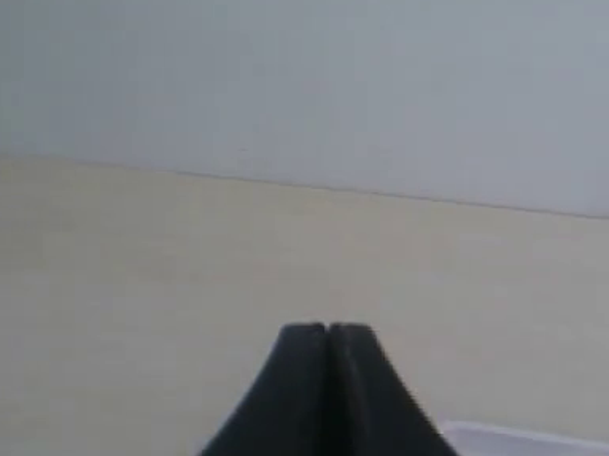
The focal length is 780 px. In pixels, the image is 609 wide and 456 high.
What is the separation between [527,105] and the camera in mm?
695

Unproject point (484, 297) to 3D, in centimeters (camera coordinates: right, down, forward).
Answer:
(15.1, 5.8, 65.8)

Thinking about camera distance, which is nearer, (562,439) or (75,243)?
(562,439)

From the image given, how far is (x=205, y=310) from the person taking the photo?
61.0cm

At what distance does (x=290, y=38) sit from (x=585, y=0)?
0.811 feet

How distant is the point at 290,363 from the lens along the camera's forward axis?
4.01 inches

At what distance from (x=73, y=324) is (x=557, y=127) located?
1.473 ft

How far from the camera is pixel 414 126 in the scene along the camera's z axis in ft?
2.34

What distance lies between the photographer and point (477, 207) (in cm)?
76.7

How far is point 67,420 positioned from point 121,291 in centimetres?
12.5

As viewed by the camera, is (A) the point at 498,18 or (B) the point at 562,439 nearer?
(B) the point at 562,439

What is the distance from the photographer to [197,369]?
563 mm

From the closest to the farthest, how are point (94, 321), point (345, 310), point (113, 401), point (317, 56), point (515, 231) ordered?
point (113, 401) → point (94, 321) → point (345, 310) → point (317, 56) → point (515, 231)

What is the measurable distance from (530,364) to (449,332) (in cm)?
6.4

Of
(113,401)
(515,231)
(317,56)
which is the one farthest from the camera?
(515,231)

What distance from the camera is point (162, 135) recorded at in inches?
28.59

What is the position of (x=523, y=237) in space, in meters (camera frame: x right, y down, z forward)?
(0.207, 0.009, 0.736)

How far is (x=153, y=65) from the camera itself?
2.228 feet

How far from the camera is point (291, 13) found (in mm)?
644

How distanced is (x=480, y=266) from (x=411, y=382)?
0.533 feet

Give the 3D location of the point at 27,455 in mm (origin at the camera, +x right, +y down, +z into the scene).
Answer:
(-167, 137, 493)

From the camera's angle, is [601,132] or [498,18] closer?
[498,18]

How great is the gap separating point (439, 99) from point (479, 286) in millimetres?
170
